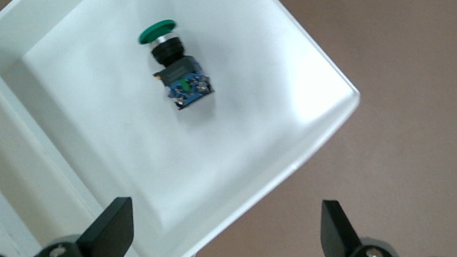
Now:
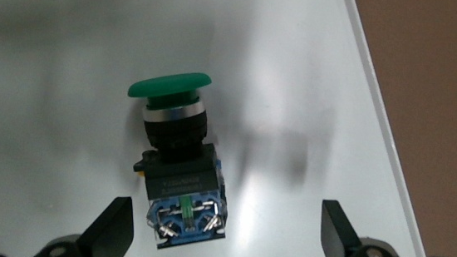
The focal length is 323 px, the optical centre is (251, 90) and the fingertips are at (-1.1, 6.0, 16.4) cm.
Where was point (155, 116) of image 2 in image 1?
[153, 46]
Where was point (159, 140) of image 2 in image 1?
[160, 56]
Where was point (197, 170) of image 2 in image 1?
[181, 63]
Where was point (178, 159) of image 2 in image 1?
[172, 63]
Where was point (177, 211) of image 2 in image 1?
[181, 89]
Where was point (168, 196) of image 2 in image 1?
[173, 81]
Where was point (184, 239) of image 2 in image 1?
[189, 101]
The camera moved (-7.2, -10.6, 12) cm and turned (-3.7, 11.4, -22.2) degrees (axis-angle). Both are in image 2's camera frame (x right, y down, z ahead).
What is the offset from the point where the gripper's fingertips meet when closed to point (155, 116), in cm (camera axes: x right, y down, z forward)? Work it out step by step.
In image 1: (153, 46)
Lens distortion: small
Corrected for the turn = (153, 46) rotated by (3.7, -11.4, 22.2) degrees = (108, -30)
Parallax in y = -30 - 116 = -146 px
Pixels from centre = -30 - 90 = -120 px
Depth = (focal length × move down - pixels from centre × move ahead) / parallax = (323 × (-10.6) - (-120) × 12) / (-146) = (-3423.8 - (-1440)) / (-146) = -1983.8 / (-146) = 13.6 cm
Right of the camera = (x - centre x) × depth / focal length = (155 - 251) × 13.6 / 323 = -4.0 cm
Down from the camera = (y - centre y) × depth / focal length = (116 - 90) × 13.6 / 323 = 1.1 cm
From the fingertips = (right, down, depth) - fingertips = (-4.0, 1.1, 13.6) - (-1.1, 6.0, 16.4) = (-2.9, -4.9, -2.8) cm
Would closing now pinch that exact spot? no
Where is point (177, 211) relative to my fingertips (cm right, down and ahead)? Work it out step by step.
In image 1: (181, 89)
Lens distortion: small
Corrected for the turn = (181, 89) rotated by (3.7, -11.4, 22.2) degrees = (121, 27)
Parallax in y = 27 - 211 = -184 px
Pixels from centre = 27 - 90 = -63 px
Depth = (focal length × move down - pixels from centre × move ahead) / parallax = (323 × (-10.6) - (-63) × 12) / (-184) = (-3423.8 - (-756)) / (-184) = -2667.8 / (-184) = 14.5 cm
Right of the camera = (x - centre x) × depth / focal length = (177 - 251) × 14.5 / 323 = -3.3 cm
Down from the camera = (y - centre y) × depth / focal length = (211 - 90) × 14.5 / 323 = 5.4 cm
From the fingertips = (right, down, depth) - fingertips = (-3.3, 5.4, 14.5) - (-1.1, 6.0, 16.4) = (-2.2, -0.6, -1.9) cm
Would closing now pinch that exact spot? maybe
